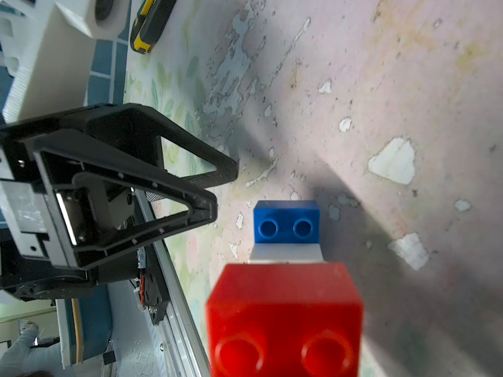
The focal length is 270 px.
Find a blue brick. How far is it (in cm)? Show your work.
Location: (284, 220)
Edges: (254, 221), (319, 221)
Apparent size = 319 − 254 = 65 px
Actual size ≈ 3.0 cm
Depth = focal length × actual size ÷ apparent size = 270 × 3.0 ÷ 65 = 12.5 cm
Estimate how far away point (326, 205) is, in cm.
14.4
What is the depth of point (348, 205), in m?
0.134
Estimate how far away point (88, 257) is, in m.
0.147
